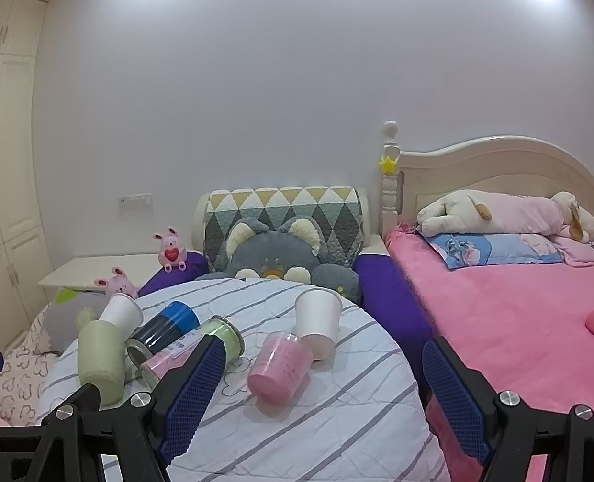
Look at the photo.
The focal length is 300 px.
In this image, the surface at (x=222, y=200) is behind the surface at (x=469, y=383) by roughly 46 inches.
The surface at (x=139, y=130) and the surface at (x=103, y=394) differ in depth, and the closer of them is the surface at (x=103, y=394).
The surface at (x=399, y=352) and the surface at (x=222, y=200) are 41 inches apart.
The vector from the surface at (x=337, y=60) to the surface at (x=478, y=399) has a length of 53 inches.
The straight-line distance between the surface at (x=103, y=394) and the surface at (x=469, y=383) is 15 inches.
